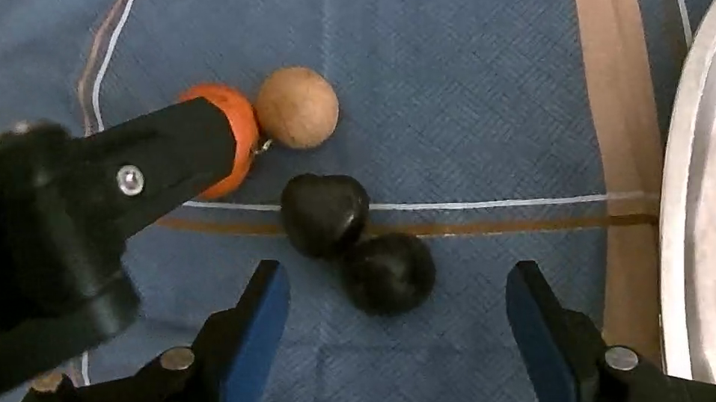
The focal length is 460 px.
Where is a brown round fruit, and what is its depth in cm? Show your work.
Pixel: (298, 102)
Edge pixels: (263, 84), (332, 131)
Size in the image = √((332 - 263)² + (131 - 84)²) = 83 px
Physical size ≈ 2.5 cm
Distance from the camera = focal length · physical size / size in the image = 460 · 2.5 / 83 = 13.9 cm
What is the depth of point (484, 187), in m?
0.14
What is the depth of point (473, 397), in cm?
12.1
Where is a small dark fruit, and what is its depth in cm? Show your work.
Pixel: (389, 274)
Edge pixels: (344, 286), (434, 263)
Size in the image = √((434 - 344)² + (286 - 263)²) = 93 px
Physical size ≈ 2.5 cm
Distance from the camera = focal length · physical size / size in the image = 460 · 2.5 / 93 = 12.4 cm
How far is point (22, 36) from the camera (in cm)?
18.0
